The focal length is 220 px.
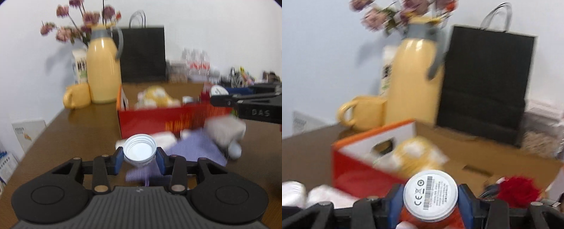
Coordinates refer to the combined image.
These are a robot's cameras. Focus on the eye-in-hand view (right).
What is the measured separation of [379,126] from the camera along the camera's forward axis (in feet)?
1.948

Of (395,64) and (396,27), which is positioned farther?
(396,27)

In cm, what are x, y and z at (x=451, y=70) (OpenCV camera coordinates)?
(8.1, -12.9, 63.8)

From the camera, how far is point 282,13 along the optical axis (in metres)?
1.203

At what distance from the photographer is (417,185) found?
0.457ft

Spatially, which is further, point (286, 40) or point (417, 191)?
point (286, 40)

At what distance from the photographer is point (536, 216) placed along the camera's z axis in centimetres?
7.3

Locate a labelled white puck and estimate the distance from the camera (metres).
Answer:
(430, 195), 0.133 metres

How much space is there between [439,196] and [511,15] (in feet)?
2.224

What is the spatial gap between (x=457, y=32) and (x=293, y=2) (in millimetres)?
1187

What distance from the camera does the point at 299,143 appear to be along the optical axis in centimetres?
43.4

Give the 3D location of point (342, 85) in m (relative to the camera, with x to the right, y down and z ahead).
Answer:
(-0.378, -0.141, 0.991)

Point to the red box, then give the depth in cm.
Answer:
[359, 175], 25.9 cm

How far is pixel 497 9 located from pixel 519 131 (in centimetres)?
39.7

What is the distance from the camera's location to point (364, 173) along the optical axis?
0.831 feet

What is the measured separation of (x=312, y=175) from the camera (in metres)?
0.323

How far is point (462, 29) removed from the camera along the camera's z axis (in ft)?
2.006

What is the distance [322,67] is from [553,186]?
1.094m

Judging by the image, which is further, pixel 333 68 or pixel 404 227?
pixel 333 68
